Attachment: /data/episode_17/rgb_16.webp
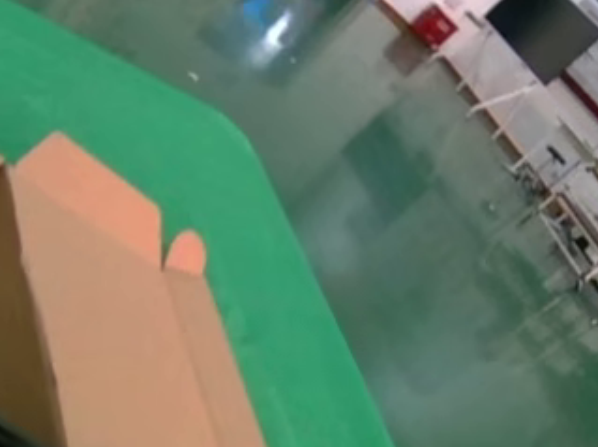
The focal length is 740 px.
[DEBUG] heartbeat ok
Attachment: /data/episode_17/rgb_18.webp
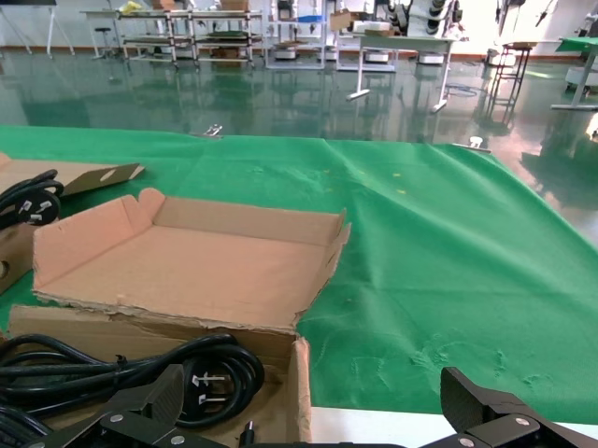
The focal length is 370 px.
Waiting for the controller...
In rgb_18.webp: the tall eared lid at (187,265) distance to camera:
0.36 m
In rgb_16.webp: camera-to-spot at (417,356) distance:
2.76 m
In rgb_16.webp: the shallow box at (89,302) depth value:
0.49 m
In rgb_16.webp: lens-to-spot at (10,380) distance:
0.43 m
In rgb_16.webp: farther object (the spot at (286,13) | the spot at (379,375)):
the spot at (286,13)
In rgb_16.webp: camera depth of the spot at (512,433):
2.81 m
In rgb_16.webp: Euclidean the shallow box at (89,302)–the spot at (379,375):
2.08 m
